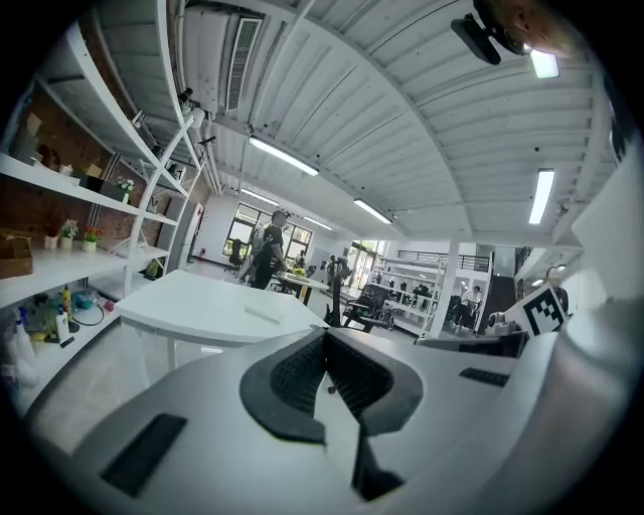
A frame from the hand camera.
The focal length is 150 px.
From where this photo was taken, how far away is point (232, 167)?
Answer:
Depth: 342.9 cm.
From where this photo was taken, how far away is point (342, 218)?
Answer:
Depth: 472.7 cm.
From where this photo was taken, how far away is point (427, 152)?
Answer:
Depth: 163.4 cm.
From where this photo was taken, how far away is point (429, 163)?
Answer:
Depth: 180.9 cm.
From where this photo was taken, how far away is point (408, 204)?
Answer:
Depth: 309.6 cm.
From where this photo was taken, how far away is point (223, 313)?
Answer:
Depth: 48.5 cm.
